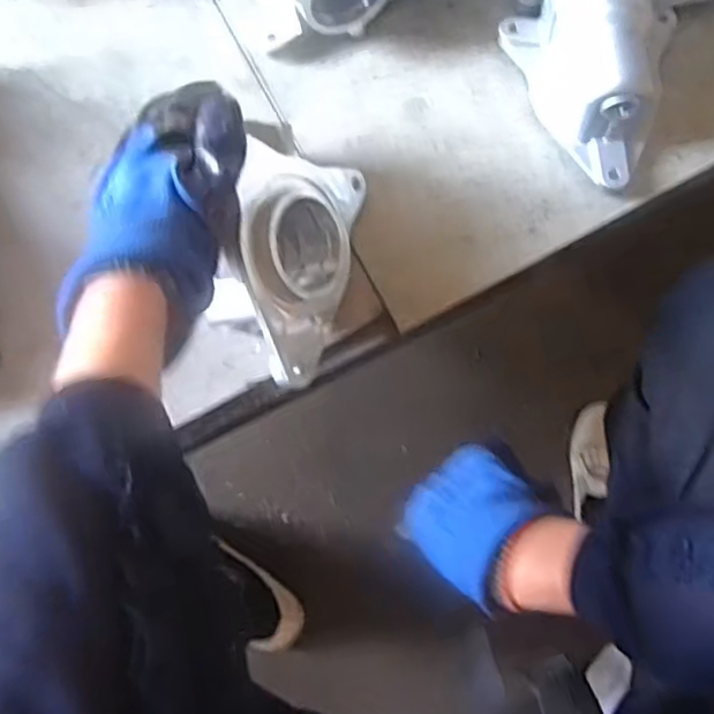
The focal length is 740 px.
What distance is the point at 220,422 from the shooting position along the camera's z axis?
1.789 ft

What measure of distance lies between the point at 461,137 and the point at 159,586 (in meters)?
0.39

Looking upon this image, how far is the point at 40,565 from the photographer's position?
285mm

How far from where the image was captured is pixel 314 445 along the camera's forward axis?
95.5 centimetres

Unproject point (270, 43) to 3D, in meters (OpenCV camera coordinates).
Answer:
(-0.067, -0.249, 0.566)

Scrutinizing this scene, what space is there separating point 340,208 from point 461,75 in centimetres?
15.4

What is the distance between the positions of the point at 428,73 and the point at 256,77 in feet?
0.46

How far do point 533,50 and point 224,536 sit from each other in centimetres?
65.3

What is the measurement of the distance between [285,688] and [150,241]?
653 millimetres

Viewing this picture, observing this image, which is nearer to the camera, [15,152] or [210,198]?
[210,198]

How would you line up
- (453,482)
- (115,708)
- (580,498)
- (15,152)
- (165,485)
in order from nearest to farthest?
(115,708), (165,485), (453,482), (15,152), (580,498)

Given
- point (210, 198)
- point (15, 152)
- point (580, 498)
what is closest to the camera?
point (210, 198)

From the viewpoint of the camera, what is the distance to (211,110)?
42.5 cm

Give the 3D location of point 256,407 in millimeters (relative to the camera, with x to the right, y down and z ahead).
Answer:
(-68, 33, 551)

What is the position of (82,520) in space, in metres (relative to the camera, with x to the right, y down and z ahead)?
(-0.098, 0.057, 0.295)

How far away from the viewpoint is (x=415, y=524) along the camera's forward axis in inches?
20.26

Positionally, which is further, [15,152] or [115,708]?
[15,152]

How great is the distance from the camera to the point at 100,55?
23.92 inches

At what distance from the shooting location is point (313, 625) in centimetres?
91.4

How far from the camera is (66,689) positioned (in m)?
0.27

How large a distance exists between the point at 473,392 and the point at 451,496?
43.7cm

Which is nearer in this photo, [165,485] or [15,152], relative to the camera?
[165,485]

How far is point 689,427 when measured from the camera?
0.51 meters
